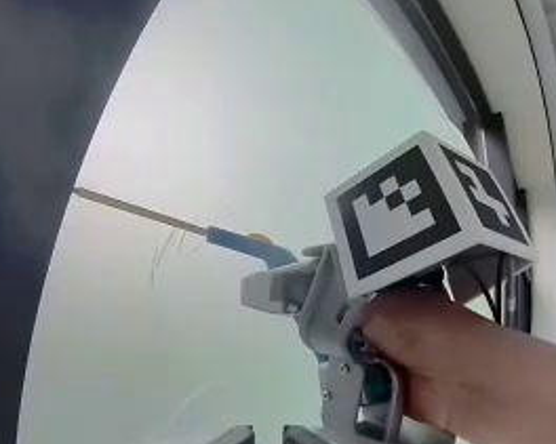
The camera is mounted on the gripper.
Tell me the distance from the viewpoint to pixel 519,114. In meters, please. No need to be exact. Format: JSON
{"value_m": 1.59}
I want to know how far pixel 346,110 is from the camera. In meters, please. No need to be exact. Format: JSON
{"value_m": 0.56}
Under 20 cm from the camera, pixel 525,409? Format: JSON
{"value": true}
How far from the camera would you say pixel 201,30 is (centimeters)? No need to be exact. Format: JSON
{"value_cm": 36}
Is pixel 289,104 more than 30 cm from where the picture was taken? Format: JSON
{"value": true}
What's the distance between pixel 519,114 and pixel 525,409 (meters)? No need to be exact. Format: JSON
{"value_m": 2.08}
